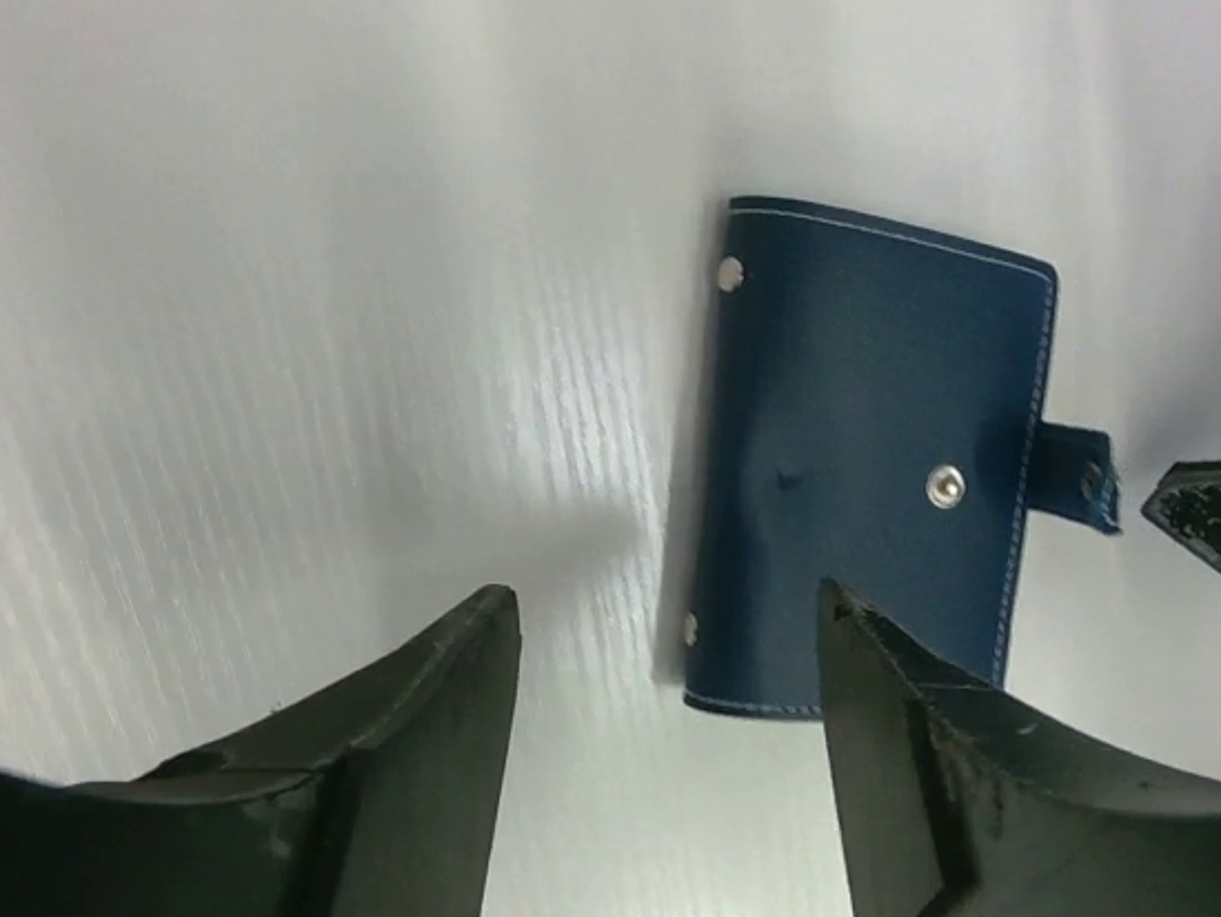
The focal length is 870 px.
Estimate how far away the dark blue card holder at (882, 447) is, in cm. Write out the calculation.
True size ≈ 8.9 cm
Opposite edges: (709, 452), (1118, 489)
Size in pixels = sqrt((1118 - 709)^2 + (489 - 452)^2) = 411 px
Distance = focal length * true size / size in pixels = 870 * 8.9 / 411 = 18.8 cm
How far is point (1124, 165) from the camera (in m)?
0.225
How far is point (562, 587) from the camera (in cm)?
17.4
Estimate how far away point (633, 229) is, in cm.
17.1
